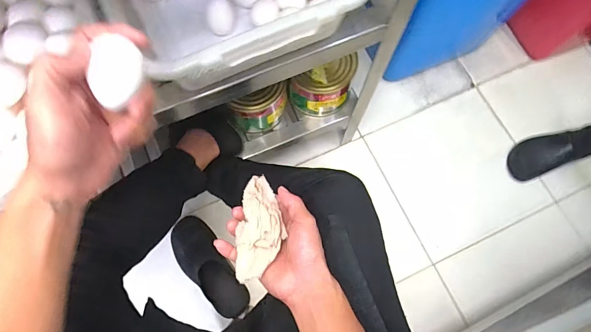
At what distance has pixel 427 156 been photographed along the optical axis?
1.027m

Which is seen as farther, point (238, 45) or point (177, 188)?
point (177, 188)

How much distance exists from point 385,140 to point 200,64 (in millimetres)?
750

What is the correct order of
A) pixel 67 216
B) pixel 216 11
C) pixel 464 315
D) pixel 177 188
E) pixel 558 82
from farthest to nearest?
1. pixel 558 82
2. pixel 464 315
3. pixel 177 188
4. pixel 216 11
5. pixel 67 216

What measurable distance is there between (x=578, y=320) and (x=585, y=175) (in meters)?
0.491

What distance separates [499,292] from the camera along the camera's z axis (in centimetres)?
94.5

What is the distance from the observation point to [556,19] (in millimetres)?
998

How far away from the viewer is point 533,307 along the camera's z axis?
746mm

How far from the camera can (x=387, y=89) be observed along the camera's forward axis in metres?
1.080

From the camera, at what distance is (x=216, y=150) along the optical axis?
722 mm

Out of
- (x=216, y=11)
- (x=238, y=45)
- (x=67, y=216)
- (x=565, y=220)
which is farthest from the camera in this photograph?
(x=565, y=220)

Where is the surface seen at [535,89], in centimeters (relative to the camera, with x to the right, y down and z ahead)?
(78.1, -24.7, 114.3)

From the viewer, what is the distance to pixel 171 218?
0.622m

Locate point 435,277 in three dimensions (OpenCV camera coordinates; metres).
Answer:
(0.373, 0.298, 0.936)

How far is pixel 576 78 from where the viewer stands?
112.4 centimetres

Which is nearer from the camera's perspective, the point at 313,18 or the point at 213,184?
the point at 313,18

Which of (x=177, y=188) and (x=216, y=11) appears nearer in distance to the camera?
(x=216, y=11)

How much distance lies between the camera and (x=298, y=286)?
0.366m

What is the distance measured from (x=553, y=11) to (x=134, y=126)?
3.840 feet

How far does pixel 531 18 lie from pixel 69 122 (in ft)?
3.996

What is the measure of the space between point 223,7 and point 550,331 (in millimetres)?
863

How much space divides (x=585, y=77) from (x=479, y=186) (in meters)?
0.535

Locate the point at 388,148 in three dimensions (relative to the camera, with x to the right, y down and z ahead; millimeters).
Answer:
(275, -50, 1033)
